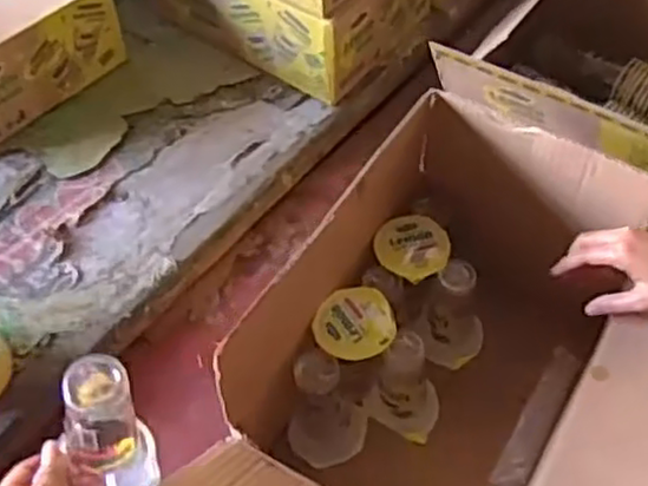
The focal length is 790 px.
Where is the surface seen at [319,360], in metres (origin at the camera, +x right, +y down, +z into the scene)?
(-0.004, 0.104, 0.715)

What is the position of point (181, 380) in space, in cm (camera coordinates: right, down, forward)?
(-14.8, 14.2, 83.9)

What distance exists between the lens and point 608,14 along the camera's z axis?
36.40 inches

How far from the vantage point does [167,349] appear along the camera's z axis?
2.787 feet

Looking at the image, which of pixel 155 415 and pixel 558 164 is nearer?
pixel 558 164

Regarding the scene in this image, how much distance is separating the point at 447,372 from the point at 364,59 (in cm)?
41.8

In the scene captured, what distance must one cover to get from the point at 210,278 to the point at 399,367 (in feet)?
0.861

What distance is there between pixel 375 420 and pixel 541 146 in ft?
1.035

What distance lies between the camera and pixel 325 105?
1009 millimetres

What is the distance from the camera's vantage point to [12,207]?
0.918 metres

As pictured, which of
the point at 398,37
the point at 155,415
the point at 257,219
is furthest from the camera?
the point at 398,37

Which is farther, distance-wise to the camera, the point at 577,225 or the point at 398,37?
the point at 398,37

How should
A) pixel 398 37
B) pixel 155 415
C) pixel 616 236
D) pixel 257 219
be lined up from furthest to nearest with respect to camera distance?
pixel 398 37 → pixel 257 219 → pixel 155 415 → pixel 616 236

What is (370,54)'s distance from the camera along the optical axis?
1017 mm

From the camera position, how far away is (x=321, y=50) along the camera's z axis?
0.938 meters

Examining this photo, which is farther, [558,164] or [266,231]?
[266,231]

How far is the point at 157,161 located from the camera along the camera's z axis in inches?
37.77

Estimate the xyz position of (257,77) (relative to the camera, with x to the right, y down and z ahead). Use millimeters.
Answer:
(-88, -222, 1049)

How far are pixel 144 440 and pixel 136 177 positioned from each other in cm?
40.2

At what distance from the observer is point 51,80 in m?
0.980

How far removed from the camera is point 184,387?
83.5 centimetres

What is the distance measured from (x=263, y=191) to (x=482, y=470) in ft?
1.300

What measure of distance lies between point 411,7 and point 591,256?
49.6cm
